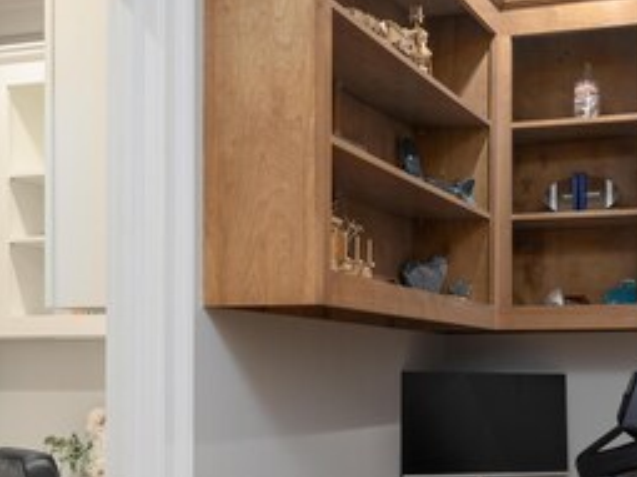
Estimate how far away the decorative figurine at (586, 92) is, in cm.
366.4
